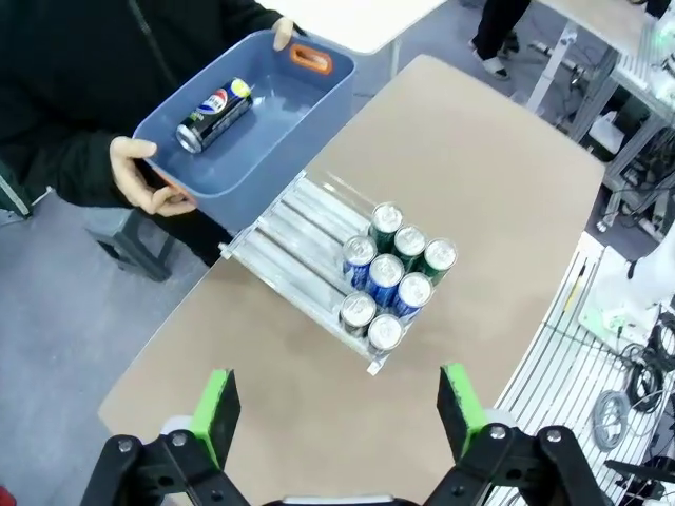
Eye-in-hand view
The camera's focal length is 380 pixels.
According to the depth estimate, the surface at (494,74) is 2.10 m from the camera.
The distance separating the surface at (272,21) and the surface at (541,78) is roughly 1.52 m.
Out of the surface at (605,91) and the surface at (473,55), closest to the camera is the surface at (605,91).
